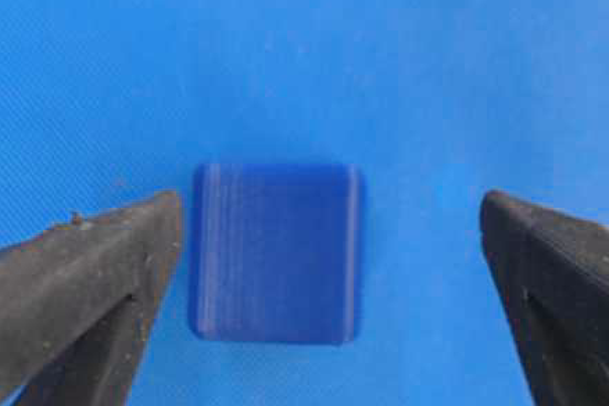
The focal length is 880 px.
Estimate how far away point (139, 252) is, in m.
0.14
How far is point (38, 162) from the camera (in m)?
0.24
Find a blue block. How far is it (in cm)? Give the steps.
Pixel: (278, 255)
Edges: (273, 342), (278, 165)
Span in pixels = √((278 − 273)² + (342 − 165)²) = 177 px
True span ≈ 4.1 cm
Distance = focal length × true span ÷ span in pixels = 880 × 4.1 ÷ 177 = 20.4 cm
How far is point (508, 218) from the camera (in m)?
0.15
